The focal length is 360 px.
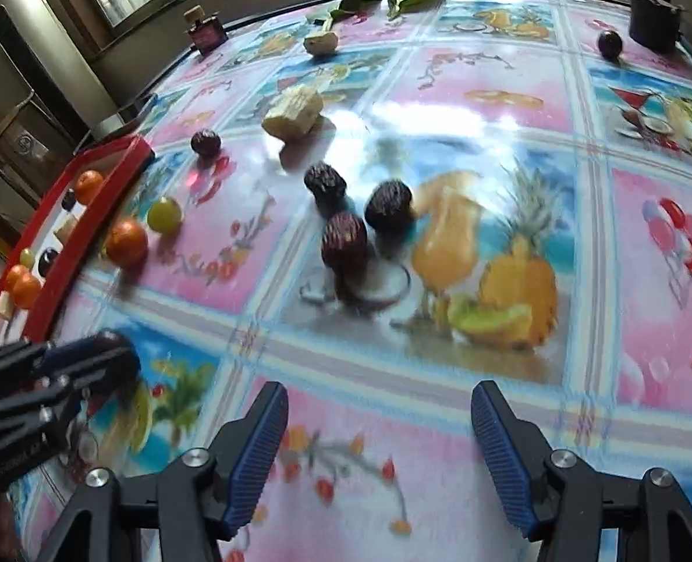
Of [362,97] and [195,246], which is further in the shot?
[362,97]

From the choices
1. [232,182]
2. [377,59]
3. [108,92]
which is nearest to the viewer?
[232,182]

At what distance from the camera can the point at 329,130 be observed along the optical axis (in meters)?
0.23

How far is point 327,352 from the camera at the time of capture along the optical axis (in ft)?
0.47

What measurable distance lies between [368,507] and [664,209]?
0.633ft

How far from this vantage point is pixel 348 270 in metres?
0.16

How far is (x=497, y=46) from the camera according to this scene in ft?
0.78

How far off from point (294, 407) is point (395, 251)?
80 mm

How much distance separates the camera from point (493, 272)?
139 millimetres

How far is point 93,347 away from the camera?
0.549ft

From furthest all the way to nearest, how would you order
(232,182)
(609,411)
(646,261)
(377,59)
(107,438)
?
1. (377,59)
2. (232,182)
3. (107,438)
4. (646,261)
5. (609,411)

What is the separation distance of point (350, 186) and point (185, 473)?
16.0 centimetres

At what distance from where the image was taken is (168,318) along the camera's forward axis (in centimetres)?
18.5

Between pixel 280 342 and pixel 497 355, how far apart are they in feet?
0.30

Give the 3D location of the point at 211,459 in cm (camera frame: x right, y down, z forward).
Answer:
(-3.3, 4.1, 7.3)

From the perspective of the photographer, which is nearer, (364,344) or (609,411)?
(609,411)

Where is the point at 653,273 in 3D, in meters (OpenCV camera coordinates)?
(0.132, -0.006, 0.113)

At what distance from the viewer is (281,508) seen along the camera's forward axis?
117 millimetres

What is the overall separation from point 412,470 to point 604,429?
0.07m

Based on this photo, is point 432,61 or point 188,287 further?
point 432,61

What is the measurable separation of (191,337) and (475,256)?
0.14 m

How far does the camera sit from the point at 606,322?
0.11 m

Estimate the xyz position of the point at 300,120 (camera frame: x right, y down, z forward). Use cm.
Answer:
(-3.0, -10.1, 20.9)
